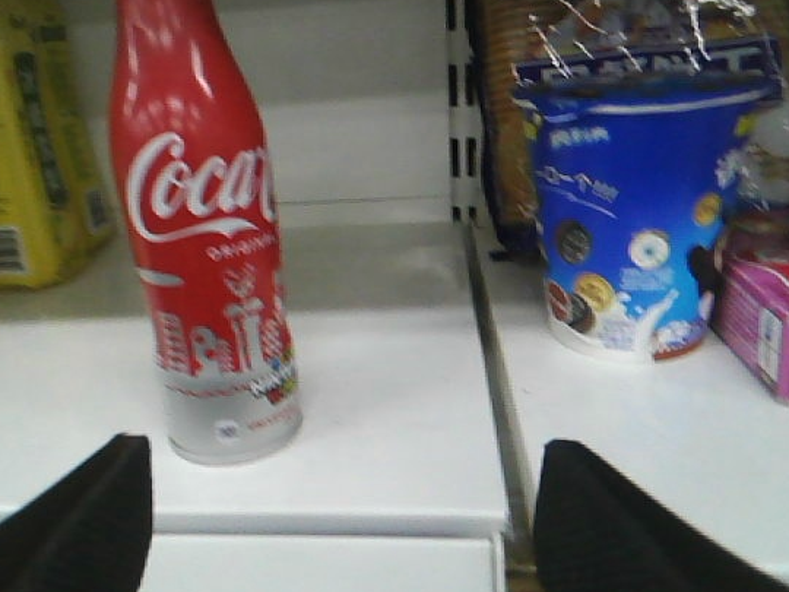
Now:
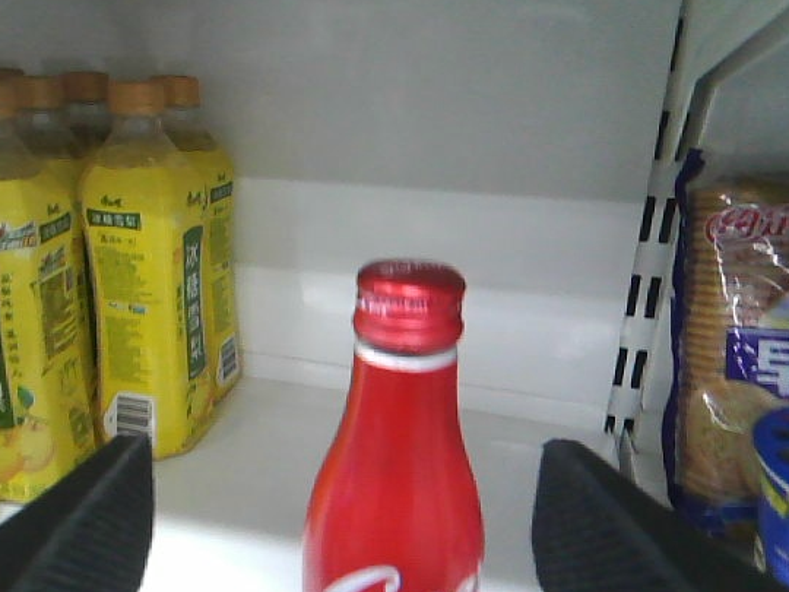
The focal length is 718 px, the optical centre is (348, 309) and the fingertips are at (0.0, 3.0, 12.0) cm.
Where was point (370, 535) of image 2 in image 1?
[150, 108]
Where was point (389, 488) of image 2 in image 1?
[159, 70]
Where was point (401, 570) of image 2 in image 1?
[182, 136]
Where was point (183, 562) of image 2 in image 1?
[60, 339]
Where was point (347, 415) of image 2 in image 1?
[119, 23]
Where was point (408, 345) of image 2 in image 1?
out of view
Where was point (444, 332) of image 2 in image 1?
out of view
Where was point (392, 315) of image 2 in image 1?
out of view
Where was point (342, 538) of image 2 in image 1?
[131, 123]
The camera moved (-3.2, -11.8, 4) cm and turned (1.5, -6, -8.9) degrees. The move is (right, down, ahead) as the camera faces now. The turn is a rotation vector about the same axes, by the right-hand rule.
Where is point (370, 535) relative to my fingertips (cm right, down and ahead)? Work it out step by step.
In image 1: (150, 108)
Lens distortion: small
Without the rotation = (150, 108) rotated by (-1.5, 6, 8.9) degrees = (261, 110)
Shift in y = 110 - 535 = -425 px
Pixels from centre = 110 - 309 = -199 px
Depth = (focal length * move down - pixels from centre * move ahead) / shift = (718 * (-11.8) - (-199) * 4) / (-425) = (-8472.4 - (-796)) / (-425) = -7676.4 / (-425) = 18.1 cm
Right of the camera = (x - centre x) * depth / focal length = (370 - 348) * 18.1 / 718 = 0.6 cm
Down from the camera = (y - centre y) * depth / focal length = (535 - 309) * 18.1 / 718 = 5.7 cm
Offset = (right, down, depth) - fingertips = (0.6, 5.7, 18.1) - (0.0, 3.0, 12.0) = (0.6, 2.7, 6.1) cm
Between the fingers? no
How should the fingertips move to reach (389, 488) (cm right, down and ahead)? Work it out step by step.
In image 1: (159, 70)
Lens distortion: small
Without the rotation = (159, 70) rotated by (-1.5, 6, 8.9) degrees = (275, 75)
Shift in y = 75 - 488 = -413 px
Pixels from centre = 75 - 309 = -234 px
Depth = (focal length * move down - pixels from centre * move ahead) / shift = (718 * (-11.8) - (-234) * 4) / (-413) = (-8472.4 - (-936)) / (-413) = -7536.4 / (-413) = 18.2 cm
Right of the camera = (x - centre x) * depth / focal length = (389 - 348) * 18.2 / 718 = 1.0 cm
Down from the camera = (y - centre y) * depth / focal length = (488 - 309) * 18.2 / 718 = 4.5 cm
Offset = (right, down, depth) - fingertips = (1.0, 4.5, 18.2) - (0.0, 3.0, 12.0) = (1.0, 1.5, 6.2) cm
Between the fingers? no
